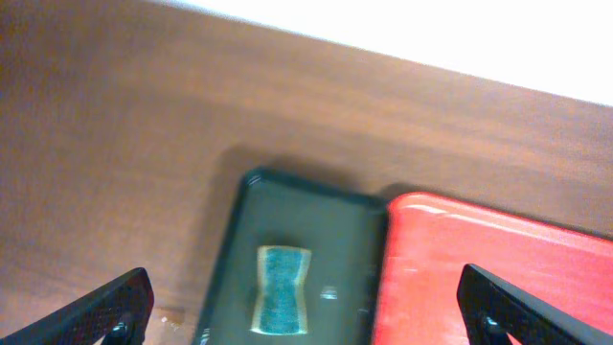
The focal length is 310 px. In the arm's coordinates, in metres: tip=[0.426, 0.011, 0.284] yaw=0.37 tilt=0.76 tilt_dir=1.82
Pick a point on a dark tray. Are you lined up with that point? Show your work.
Dark tray: at (292, 212)
Going straight down, the gripper lands at: (279, 271)
Error right in the picture ≈ 0.015 m
Error up in the picture ≈ 0.071 m
Picture right, in the arm's axes = (cos(yaw), sin(yaw)) = (cos(0.37), sin(0.37)) = (0.932, 0.362)
Picture up, in the arm's axes = (-sin(yaw), cos(yaw)) = (-0.362, 0.932)
Move = error right · picture right + error up · picture up = 0.015 · (0.932, 0.362) + 0.071 · (-0.362, 0.932) = (-0.012, 0.072) m
Target = tip + move = (0.426, 0.011) + (-0.012, 0.072) = (0.414, 0.083) m
Distance to move = √((-0.012)² + 0.072²) = 0.073 m
Lined up (within 0.02 m)? 0.073 ≥ 0.02, so no
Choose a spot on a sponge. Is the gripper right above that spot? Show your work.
Sponge: at (280, 312)
Going straight down, the gripper lands at: (279, 271)
Error right in the picture ≈ 0.002 m
Error up in the picture ≈ -0.043 m
Picture right, in the arm's axes = (cos(yaw), sin(yaw)) = (cos(0.37), sin(0.37)) = (0.932, 0.362)
Picture up, in the arm's axes = (-sin(yaw), cos(yaw)) = (-0.362, 0.932)
Move = error right · picture right + error up · picture up = 0.002 · (0.932, 0.362) + (-0.043) · (-0.362, 0.932) = (0.017, -0.039) m
Target = tip + move = (0.426, 0.011) + (0.017, -0.039) = (0.443, -0.028) m
Distance to move = √(0.017² + (-0.039)²) = 0.043 m
Lined up (within 0.02 m)? 0.043 ≥ 0.02, so no
